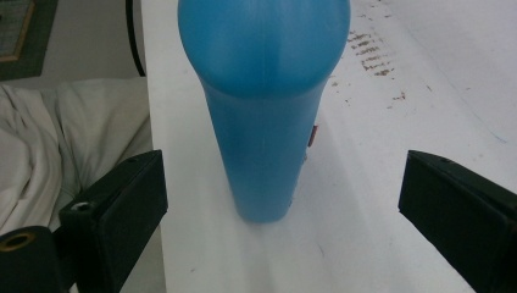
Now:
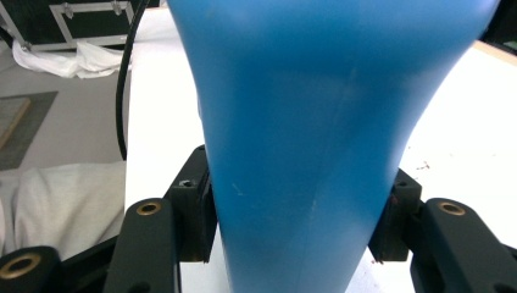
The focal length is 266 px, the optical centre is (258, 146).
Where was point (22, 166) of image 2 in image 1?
[44, 74]
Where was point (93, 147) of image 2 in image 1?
[106, 56]
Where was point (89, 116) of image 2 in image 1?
[97, 23]
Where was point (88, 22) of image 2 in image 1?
out of view
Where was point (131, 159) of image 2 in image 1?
[151, 81]
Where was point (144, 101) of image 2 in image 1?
[156, 24]
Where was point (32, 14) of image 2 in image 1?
out of view
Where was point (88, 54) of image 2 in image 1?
out of view
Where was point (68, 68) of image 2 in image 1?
out of view
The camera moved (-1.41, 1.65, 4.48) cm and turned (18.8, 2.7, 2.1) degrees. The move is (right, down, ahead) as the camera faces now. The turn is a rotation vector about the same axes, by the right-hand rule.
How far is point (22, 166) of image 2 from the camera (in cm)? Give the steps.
In image 1: (44, 74)
Lens distortion: small
Corrected for the turn = (44, 74) rotated by (-18.8, -2.7, -2.1) degrees = (28, 170)
Disparity in x = 28 - 22 = 6 px, too small to triangulate
Depth: about 109.7 cm
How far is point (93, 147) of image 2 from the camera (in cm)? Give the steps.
In image 1: (106, 56)
Lens distortion: small
Corrected for the turn = (106, 56) rotated by (-18.8, -2.7, -2.1) degrees = (96, 151)
Disparity in y = 151 - 147 = 4 px, too small to triangulate
Depth: about 118.9 cm
